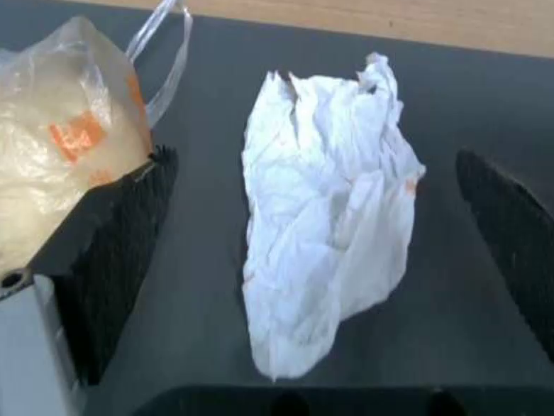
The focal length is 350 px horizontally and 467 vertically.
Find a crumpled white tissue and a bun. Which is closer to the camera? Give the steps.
Crumpled white tissue: at (323, 210), depth ≈ 15.2 cm
Bun: at (31, 145), depth ≈ 11.3 cm
Compare the depths: 11.3 < 15.2
Closer to the camera: bun
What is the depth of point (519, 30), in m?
0.29
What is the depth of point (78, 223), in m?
0.08
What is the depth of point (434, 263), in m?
0.17
